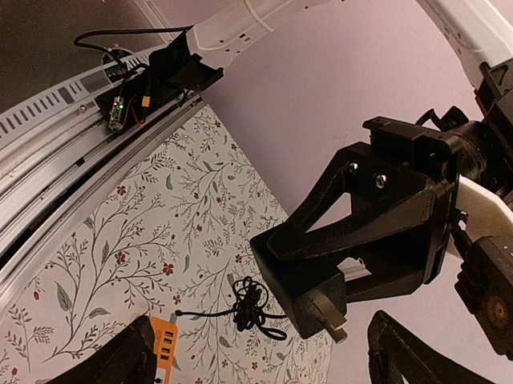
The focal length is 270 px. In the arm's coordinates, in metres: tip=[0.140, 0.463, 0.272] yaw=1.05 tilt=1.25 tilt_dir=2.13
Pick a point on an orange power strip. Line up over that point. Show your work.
Orange power strip: pixel (166, 331)
Spot straight below the gripper: (65, 318)
Error right in the picture ~ 0.121 m
Error up in the picture ~ 0.007 m (measured parallel to the ground, though from here the point appears below the landing spot)
Picture right, in the arm's axes = (cos(yaw), sin(yaw)) = (cos(1.05), sin(1.05)) = (0.498, 0.867)
Picture up, in the arm's axes = (-sin(yaw), cos(yaw)) = (-0.867, 0.498)
Move = error right * picture right + error up * picture up = 0.121 * (0.498, 0.867) + 0.007 * (-0.867, 0.498) = (0.054, 0.108) m
New position = tip + move = (0.140, 0.463) + (0.054, 0.108) = (0.194, 0.571) m
Distance to move = sqrt(0.054**2 + 0.108**2) = 0.121 m
Already lined up (within 0.02 m)? 0.121 >= 0.02, so no
